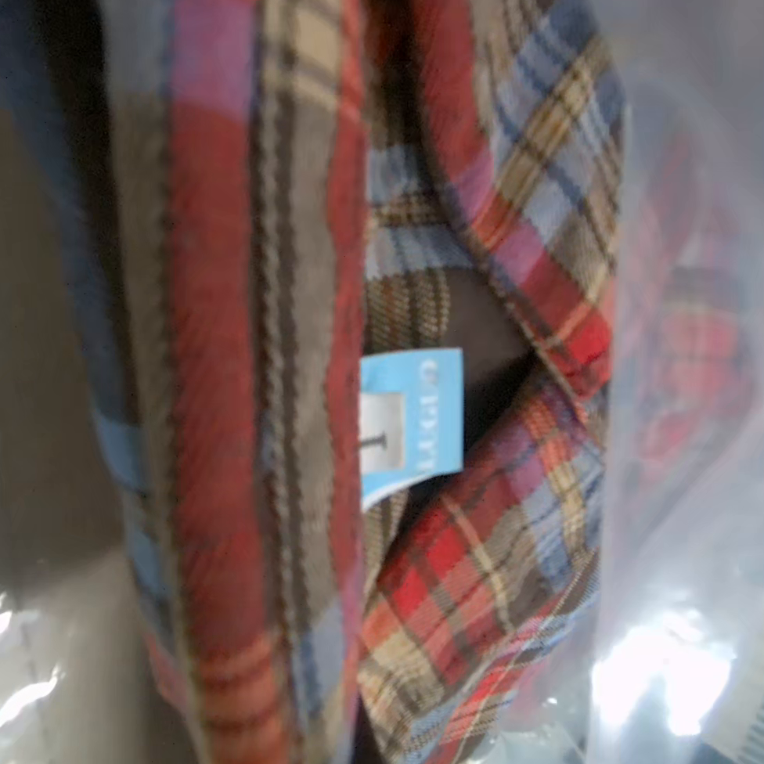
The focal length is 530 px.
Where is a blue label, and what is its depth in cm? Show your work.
Pixel: (412, 429)
Endpoints: (412, 350), (412, 486)
Apparent span = 486 − 350 = 136 px
True span ≈ 2.6 cm
Depth = focal length × true span / apparent span = 530 × 2.6 / 136 = 10.1 cm
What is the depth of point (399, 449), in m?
0.103
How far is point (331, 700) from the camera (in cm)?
6.2
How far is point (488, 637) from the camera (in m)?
0.144
